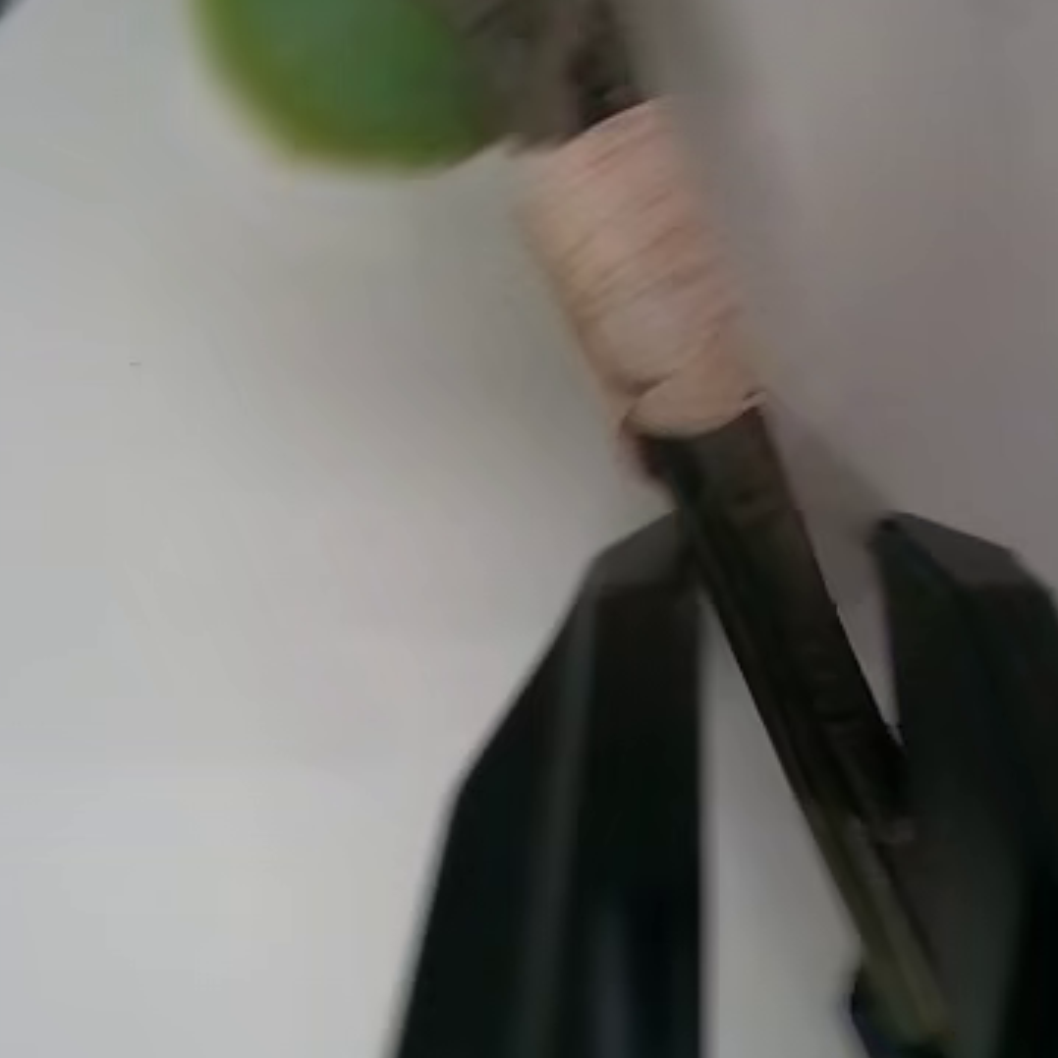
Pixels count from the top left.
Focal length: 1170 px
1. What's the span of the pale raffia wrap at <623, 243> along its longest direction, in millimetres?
approx. 24 mm
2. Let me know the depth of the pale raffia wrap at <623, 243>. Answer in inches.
approx. 3.5 in
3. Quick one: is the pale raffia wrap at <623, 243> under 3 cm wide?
yep
